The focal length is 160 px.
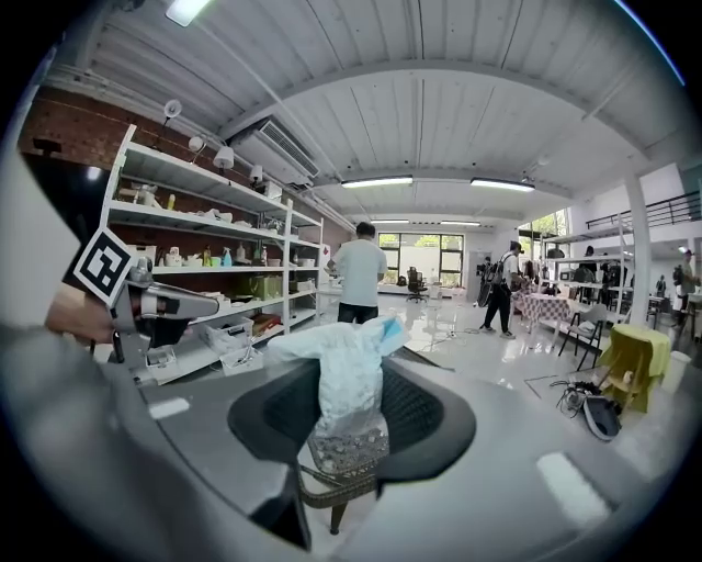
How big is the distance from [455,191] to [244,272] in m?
4.392

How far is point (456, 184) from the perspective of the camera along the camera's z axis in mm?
2854

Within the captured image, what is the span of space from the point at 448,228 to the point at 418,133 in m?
4.246

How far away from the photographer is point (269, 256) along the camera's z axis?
260.8 centimetres

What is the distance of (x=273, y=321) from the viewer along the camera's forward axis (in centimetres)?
215.9

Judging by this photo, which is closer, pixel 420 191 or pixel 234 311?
pixel 234 311

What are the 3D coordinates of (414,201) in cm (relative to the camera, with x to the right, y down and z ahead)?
(160.1, -199.3, 404.0)

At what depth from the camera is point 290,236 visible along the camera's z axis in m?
2.233

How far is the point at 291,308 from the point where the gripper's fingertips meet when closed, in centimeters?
328.2

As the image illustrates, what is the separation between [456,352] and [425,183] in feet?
10.475

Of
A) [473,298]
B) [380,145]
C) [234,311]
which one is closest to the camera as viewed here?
[234,311]

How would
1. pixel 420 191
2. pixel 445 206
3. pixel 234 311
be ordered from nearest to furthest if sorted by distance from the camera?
pixel 234 311 → pixel 420 191 → pixel 445 206

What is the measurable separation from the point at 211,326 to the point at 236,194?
4.971ft

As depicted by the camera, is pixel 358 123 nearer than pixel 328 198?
Yes

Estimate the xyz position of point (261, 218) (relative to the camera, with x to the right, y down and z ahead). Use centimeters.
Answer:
(-144.4, -89.8, 232.0)

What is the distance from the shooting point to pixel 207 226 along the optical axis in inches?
50.83

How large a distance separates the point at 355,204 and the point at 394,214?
1.175 metres

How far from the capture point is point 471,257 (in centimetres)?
498.0

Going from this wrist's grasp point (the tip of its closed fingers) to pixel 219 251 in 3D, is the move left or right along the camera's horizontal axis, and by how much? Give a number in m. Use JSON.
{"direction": "left", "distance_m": 1.726}

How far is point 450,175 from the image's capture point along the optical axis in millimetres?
2382

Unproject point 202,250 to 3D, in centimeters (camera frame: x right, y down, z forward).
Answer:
(-180.9, -30.4, 155.6)

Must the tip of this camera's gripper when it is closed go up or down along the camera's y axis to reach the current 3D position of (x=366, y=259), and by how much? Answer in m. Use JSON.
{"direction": "up", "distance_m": 0.212}

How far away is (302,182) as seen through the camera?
2.697 metres

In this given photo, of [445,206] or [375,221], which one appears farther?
[375,221]

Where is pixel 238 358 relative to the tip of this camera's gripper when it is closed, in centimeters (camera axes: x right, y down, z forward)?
(-109.8, 73.5, 119.5)

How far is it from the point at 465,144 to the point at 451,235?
3944 mm

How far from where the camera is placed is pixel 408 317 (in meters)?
3.460
